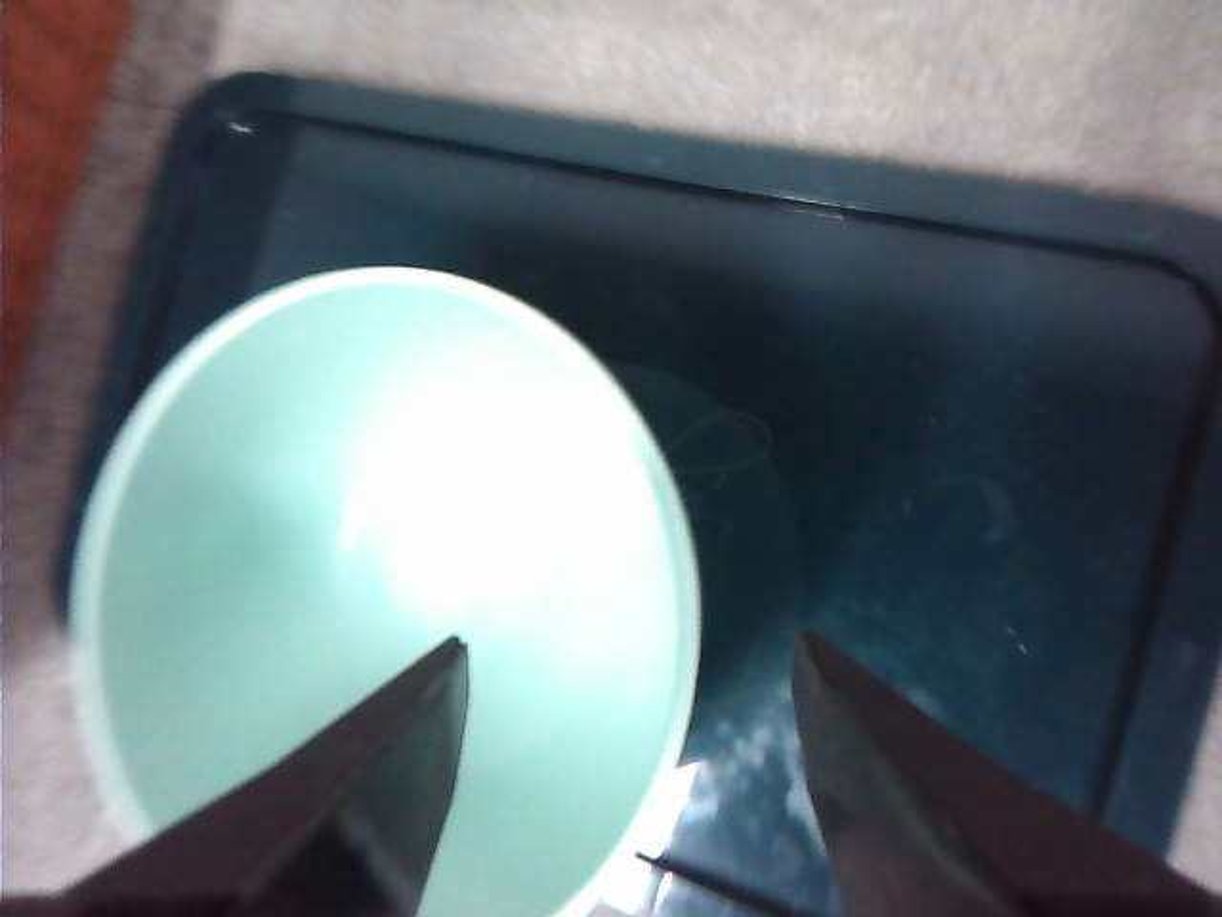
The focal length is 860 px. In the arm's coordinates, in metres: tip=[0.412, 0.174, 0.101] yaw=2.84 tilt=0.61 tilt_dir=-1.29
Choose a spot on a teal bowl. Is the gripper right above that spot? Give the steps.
Teal bowl: pixel (384, 463)
Going straight down, the gripper lands at: (667, 652)
Offset right in the picture ≈ -0.080 m
Offset up in the picture ≈ 0.038 m
Picture right, in the arm's axes = (cos(yaw), sin(yaw)) = (cos(2.84), sin(2.84)) = (-0.955, 0.297)
Picture up, in the arm's axes = (-sin(yaw), cos(yaw)) = (-0.297, -0.955)
Move = offset right × picture right + offset up × picture up = -0.080 × (-0.955, 0.297) + 0.038 × (-0.297, -0.955) = (0.065, -0.060) m
New position = tip + move = (0.412, 0.174) + (0.065, -0.060) = (0.477, 0.114) m
Distance to move = √(0.065² + (-0.060)²) = 0.088 m
Lined up (within 0.02 m)? 0.088 ≥ 0.02, so no
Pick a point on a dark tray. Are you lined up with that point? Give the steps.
Dark tray: pixel (927, 392)
Going straight down, the gripper lands at: (667, 652)
Offset right in the picture ≈ 0.040 m
Offset up in the picture ≈ 0.050 m
Picture right, in the arm's axes = (cos(yaw), sin(yaw)) = (cos(2.84), sin(2.84)) = (-0.955, 0.297)
Picture up, in the arm's axes = (-sin(yaw), cos(yaw)) = (-0.297, -0.955)
Move = offset right × picture right + offset up × picture up = 0.040 × (-0.955, 0.297) + 0.050 × (-0.297, -0.955) = (-0.053, -0.036) m
New position = tip + move = (0.412, 0.174) + (-0.053, -0.036) = (0.359, 0.138) m
Distance to move = √((-0.053)² + (-0.036)²) = 0.064 m
Lined up (within 0.02 m)? 0.064 ≥ 0.02, so no
